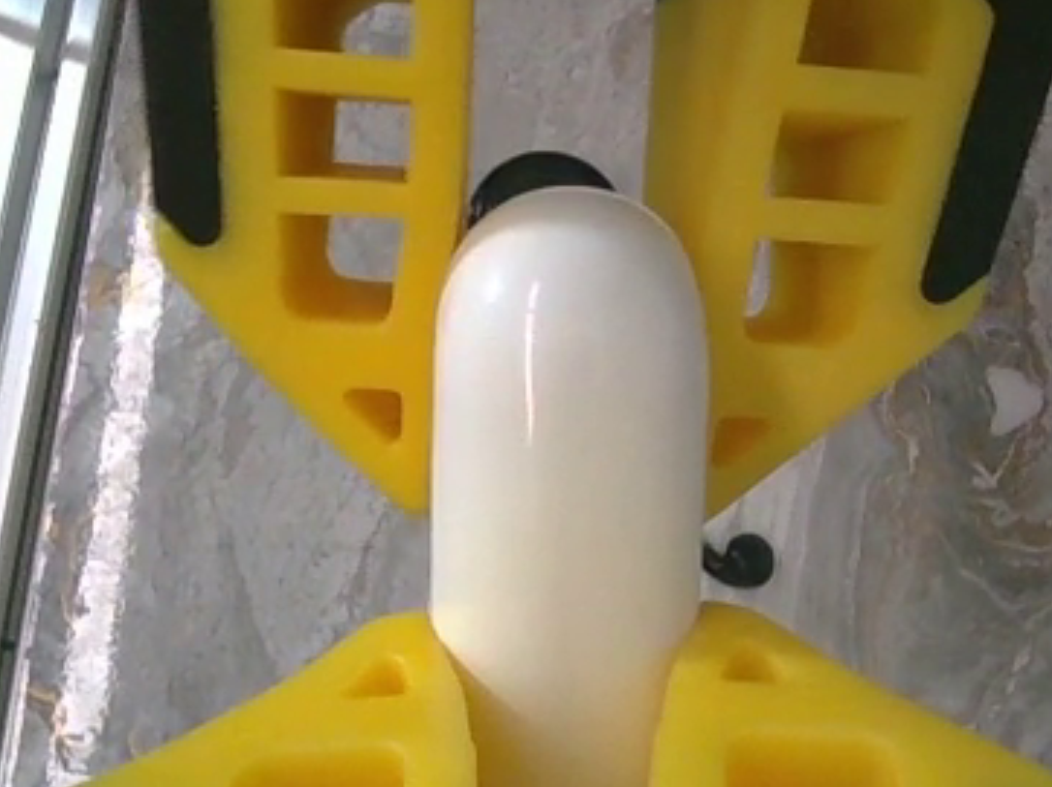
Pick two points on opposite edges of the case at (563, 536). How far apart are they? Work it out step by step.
True span ≈ 2.0 cm
Edge pixels: (432, 534), (703, 540)
Span in the image = sqrt((703 - 432)^2 + (540 - 534)^2) = 271 px
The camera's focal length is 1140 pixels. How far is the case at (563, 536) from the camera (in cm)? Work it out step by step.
Depth = focal length * true span / span in the image = 1140 * 2.0 / 271 = 8.4 cm
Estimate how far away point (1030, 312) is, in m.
0.363
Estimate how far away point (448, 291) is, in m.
0.087
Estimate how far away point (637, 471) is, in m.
0.082
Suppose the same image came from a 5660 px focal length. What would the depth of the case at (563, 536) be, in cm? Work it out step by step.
Depth = focal length * true span / span in the image = 5660 * 2.0 / 271 = 41.8 cm
